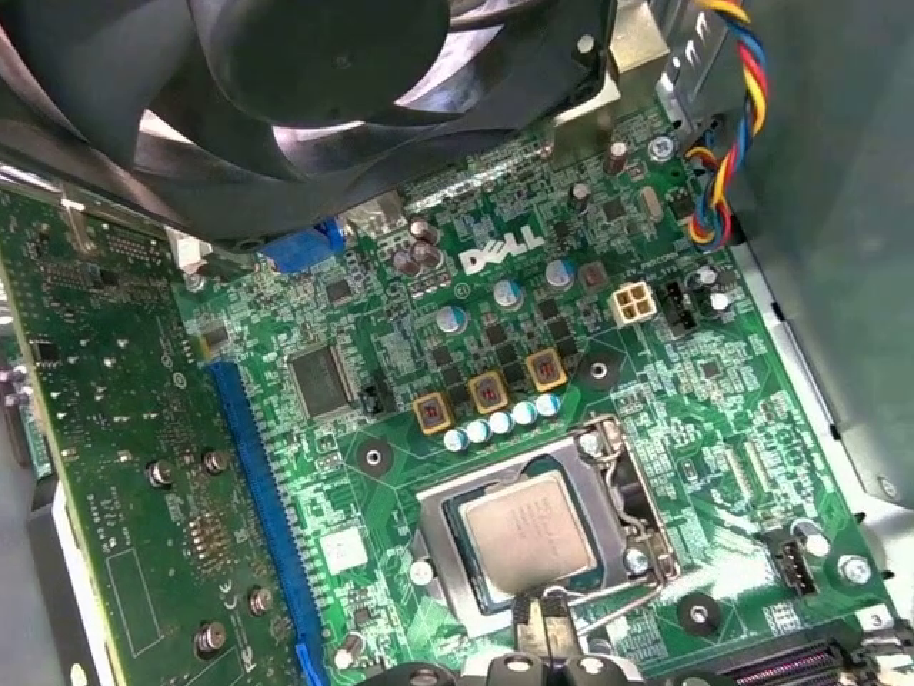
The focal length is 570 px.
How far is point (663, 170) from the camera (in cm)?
17.3
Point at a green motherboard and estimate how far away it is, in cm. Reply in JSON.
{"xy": [369, 363], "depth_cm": 18.0}
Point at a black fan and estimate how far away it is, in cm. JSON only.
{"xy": [389, 96], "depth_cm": 9.3}
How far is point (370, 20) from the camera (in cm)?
7.7
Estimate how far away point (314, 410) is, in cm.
18.1
